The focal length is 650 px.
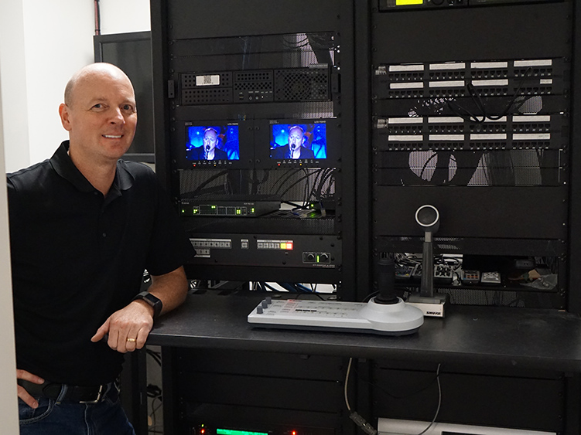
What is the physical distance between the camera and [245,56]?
202 cm

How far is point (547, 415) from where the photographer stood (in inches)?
76.8

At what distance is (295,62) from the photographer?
6.54 ft

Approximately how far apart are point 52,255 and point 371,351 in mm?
909

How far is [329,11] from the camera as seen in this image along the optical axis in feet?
6.42

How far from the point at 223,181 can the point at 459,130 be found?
0.74 metres

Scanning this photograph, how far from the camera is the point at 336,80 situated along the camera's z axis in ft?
6.45

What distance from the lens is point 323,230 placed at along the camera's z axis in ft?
6.68

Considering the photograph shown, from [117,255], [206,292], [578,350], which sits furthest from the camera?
[206,292]

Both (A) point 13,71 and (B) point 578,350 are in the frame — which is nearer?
(B) point 578,350

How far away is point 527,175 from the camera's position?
1.90m

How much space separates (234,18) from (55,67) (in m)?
1.45

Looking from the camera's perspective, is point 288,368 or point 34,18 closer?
point 288,368

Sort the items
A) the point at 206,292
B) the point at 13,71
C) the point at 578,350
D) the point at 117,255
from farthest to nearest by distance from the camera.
1. the point at 13,71
2. the point at 206,292
3. the point at 117,255
4. the point at 578,350

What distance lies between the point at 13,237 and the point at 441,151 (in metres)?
1.24

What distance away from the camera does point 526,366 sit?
1444mm

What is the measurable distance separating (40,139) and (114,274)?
149 cm

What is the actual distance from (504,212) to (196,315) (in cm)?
93

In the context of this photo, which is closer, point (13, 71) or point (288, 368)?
point (288, 368)

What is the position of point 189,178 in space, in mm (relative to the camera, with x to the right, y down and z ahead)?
(-328, -129, 2109)

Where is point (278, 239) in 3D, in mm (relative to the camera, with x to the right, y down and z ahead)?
(-40, 71, 2052)

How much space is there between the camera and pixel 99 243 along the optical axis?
1.82 metres

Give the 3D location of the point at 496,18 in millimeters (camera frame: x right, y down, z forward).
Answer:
(575, -559, 1854)
